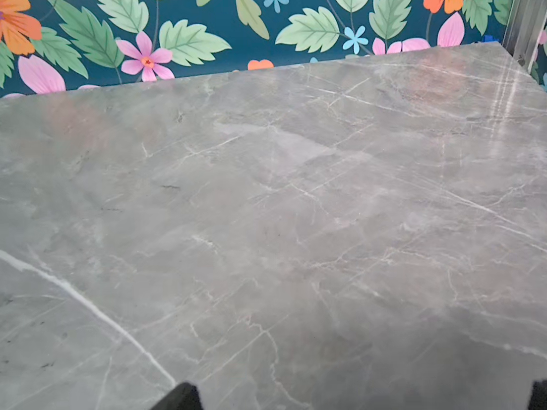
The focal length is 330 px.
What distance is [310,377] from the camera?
17.4 cm

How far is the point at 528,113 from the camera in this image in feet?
0.87

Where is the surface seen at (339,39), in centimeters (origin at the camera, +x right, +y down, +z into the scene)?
(8.6, -19.6, 41.5)

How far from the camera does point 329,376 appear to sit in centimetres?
17.1

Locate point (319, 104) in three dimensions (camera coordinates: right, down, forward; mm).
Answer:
(49, -96, 340)

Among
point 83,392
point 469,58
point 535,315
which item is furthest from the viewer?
point 469,58

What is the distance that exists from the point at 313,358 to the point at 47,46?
0.46 m

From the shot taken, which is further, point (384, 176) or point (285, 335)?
point (384, 176)

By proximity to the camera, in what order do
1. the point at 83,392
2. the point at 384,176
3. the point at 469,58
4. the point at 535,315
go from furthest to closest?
1. the point at 469,58
2. the point at 384,176
3. the point at 83,392
4. the point at 535,315

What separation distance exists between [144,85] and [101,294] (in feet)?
0.86

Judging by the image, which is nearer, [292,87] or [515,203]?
[515,203]

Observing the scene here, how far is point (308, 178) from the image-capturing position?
0.27 metres

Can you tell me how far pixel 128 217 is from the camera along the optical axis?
0.29 meters

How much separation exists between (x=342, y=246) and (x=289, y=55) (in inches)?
11.76

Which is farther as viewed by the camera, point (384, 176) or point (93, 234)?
point (93, 234)

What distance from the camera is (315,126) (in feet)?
1.03

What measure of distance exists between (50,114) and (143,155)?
142 millimetres

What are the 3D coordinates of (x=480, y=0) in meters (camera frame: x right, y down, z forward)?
(0.252, -0.239, 0.363)

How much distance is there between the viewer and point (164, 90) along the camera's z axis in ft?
1.36

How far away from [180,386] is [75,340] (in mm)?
158

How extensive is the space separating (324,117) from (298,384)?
0.742 feet

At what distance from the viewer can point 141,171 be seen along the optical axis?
32.3 cm

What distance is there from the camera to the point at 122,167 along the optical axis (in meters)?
0.33
